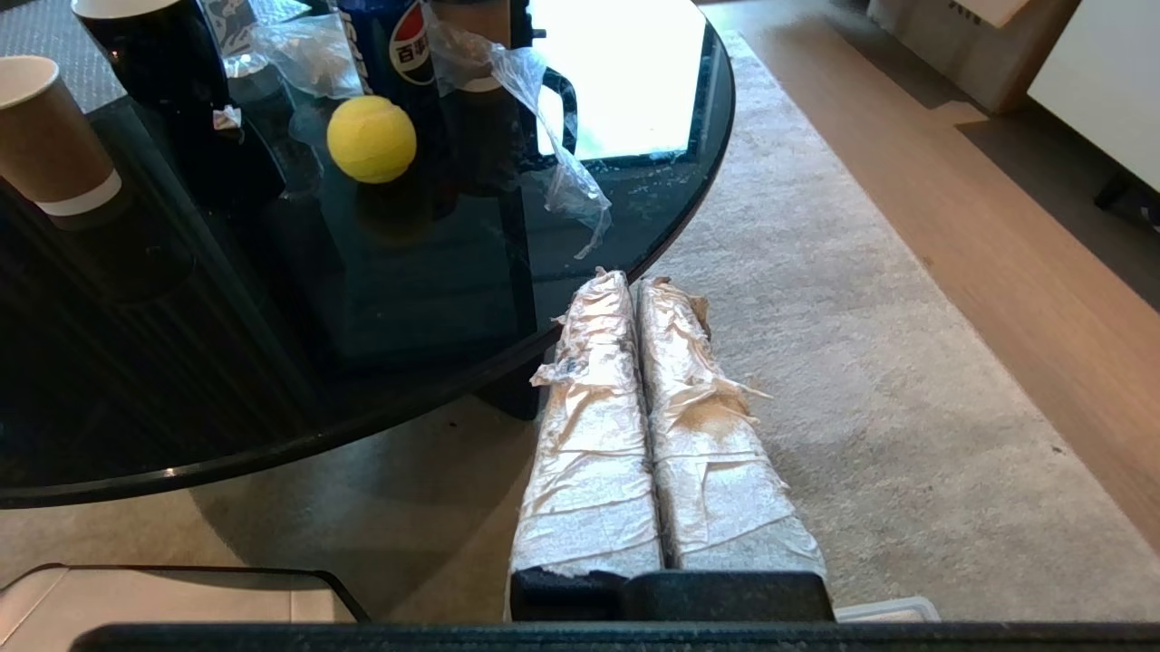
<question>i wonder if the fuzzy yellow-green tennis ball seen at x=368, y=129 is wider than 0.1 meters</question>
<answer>No.</answer>
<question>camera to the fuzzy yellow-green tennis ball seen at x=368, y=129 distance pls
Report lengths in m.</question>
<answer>0.431</answer>
